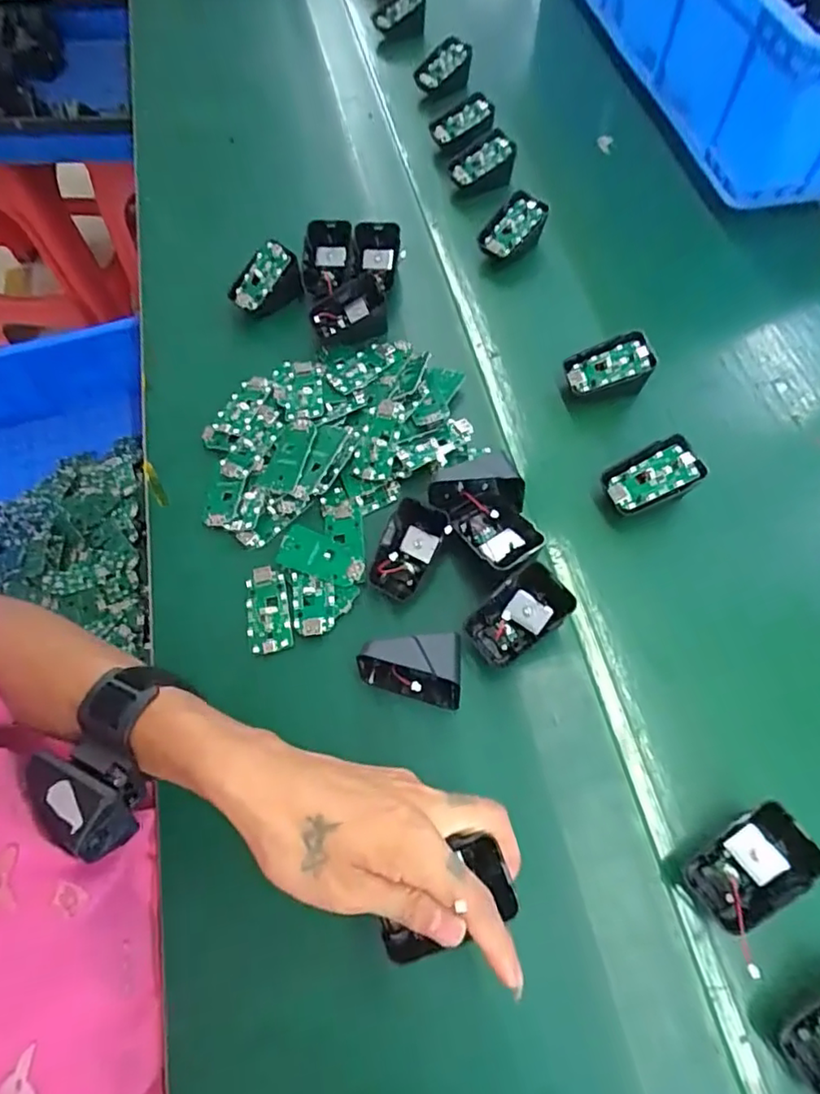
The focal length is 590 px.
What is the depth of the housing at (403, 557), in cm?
41.6
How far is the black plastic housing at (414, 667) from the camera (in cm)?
38.9
